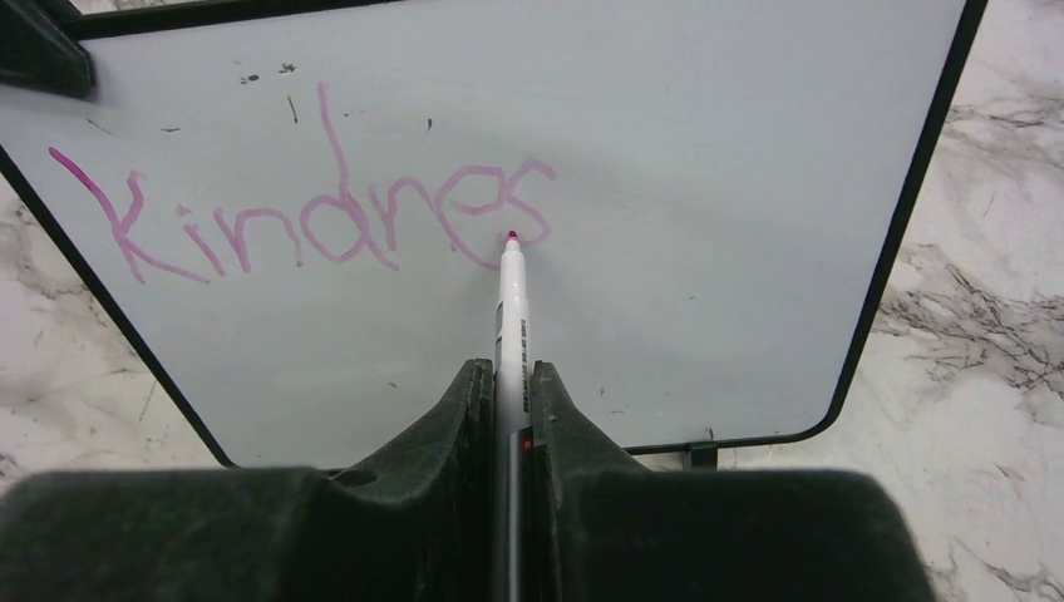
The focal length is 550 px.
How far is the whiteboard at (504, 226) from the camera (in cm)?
19.5
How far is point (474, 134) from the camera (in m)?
0.17
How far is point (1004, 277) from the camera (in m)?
0.31
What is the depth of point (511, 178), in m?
0.18
